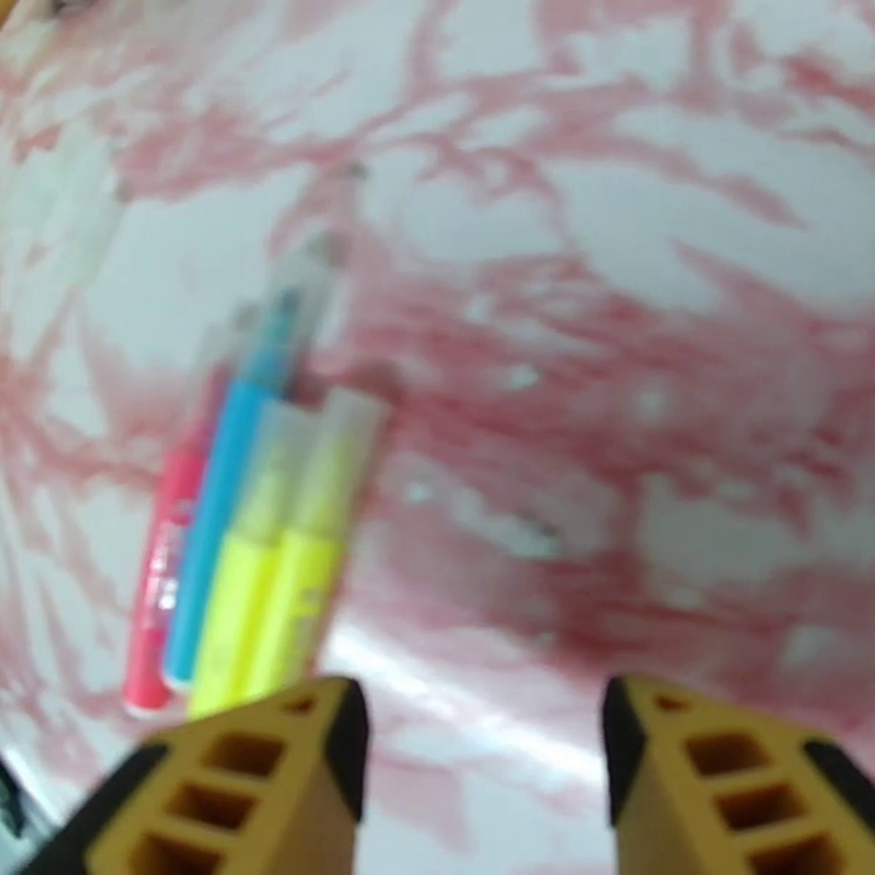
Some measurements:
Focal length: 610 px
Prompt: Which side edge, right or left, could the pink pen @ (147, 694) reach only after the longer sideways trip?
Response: right

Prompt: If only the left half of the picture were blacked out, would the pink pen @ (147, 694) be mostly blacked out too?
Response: yes

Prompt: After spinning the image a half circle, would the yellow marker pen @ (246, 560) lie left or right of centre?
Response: right

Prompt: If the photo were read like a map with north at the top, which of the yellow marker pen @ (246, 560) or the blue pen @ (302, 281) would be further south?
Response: the yellow marker pen

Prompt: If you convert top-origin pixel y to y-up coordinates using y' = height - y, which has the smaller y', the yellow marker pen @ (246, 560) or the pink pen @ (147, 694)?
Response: the pink pen

